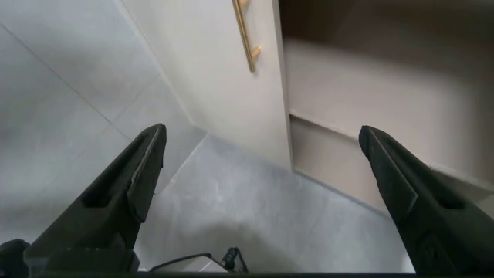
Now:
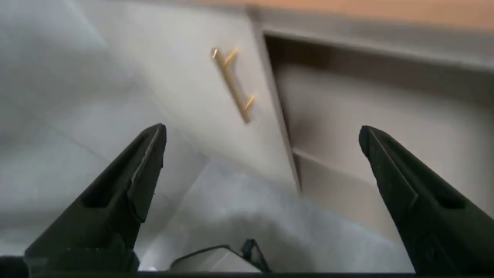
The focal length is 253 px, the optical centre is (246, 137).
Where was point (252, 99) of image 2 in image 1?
[258, 49]
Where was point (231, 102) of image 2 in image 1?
[239, 56]
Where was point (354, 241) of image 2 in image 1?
[341, 213]
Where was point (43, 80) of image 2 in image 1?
[57, 26]
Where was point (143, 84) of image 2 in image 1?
[150, 47]
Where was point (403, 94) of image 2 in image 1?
[394, 68]
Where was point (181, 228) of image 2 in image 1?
[173, 200]
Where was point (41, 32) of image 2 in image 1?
out of view
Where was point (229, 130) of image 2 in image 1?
[232, 91]
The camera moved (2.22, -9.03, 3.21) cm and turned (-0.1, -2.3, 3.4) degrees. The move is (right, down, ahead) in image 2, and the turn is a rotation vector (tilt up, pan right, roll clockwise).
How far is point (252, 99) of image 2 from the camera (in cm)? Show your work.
In image 1: (258, 49)
Lens distortion: small
With the camera's turn undone = (258, 49) rotated by (0.1, 2.3, -3.4) degrees = (263, 47)
Shift in y = 47 - 99 = -52 px
Pixels from centre = 47 - 137 = -90 px
Depth = (focal length × move down - pixels from centre × move ahead) / shift = (253 × (-9.03) - (-90) × 3.21) / (-52) = (-2284.59 - (-288.9)) / (-52) = -1995.69 / (-52) = 38.4 cm
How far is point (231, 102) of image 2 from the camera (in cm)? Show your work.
In image 1: (239, 56)
Lens distortion: small
With the camera's turn undone = (239, 56) rotated by (0.1, 2.3, -3.4) degrees = (244, 56)
Shift in y = 56 - 102 = -46 px
Pixels from centre = 56 - 137 = -81 px
Depth = (focal length × move down - pixels from centre × move ahead) / shift = (253 × (-9.03) - (-81) × 3.21) / (-46) = (-2284.59 - (-260.01)) / (-46) = -2024.58 / (-46) = 44.0 cm
